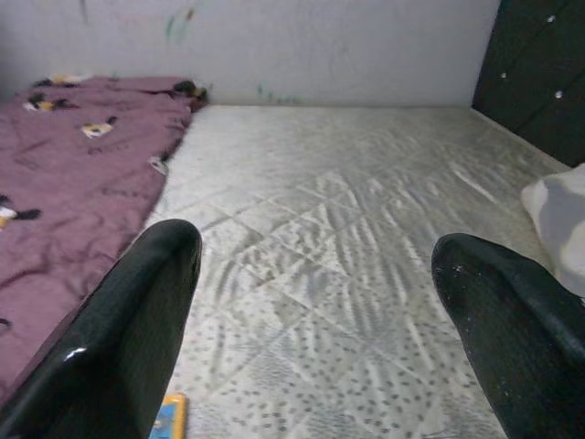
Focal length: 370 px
Where along the depth axis is the spot at pixel x=128, y=319, counting from the camera (centimeters)? Answer: 6.3 centimetres.
Please determine whether the spot at pixel x=322, y=375 is closer to the camera than the mattress at x=319, y=238. Answer: Yes.
Which is more close to camera, the spot at pixel x=511, y=162 or the spot at pixel x=207, y=342? Answer: The spot at pixel x=207, y=342.
If I'm looking through this camera, how far away is the spot at pixel x=183, y=185 (centimeters)? Answer: 86.6 centimetres.
Which sits closer to the camera, the spot at pixel x=34, y=292 or the spot at pixel x=556, y=357, in this frame? Answer: The spot at pixel x=556, y=357.
How far is the spot at pixel x=34, y=292 from the mattress at x=319, y=238 (centimeters)? Answer: 45.7 centimetres.
